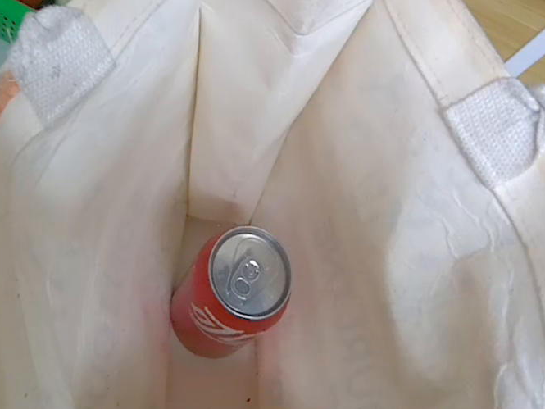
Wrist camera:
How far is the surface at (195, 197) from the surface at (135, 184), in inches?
4.6 in.
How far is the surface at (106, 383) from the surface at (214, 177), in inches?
5.9 in.
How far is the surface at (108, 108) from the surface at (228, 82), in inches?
3.6 in.
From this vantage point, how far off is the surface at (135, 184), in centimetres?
31.4 cm.
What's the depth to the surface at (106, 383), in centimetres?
31.1 cm.
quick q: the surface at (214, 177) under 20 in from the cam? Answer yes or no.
Yes.
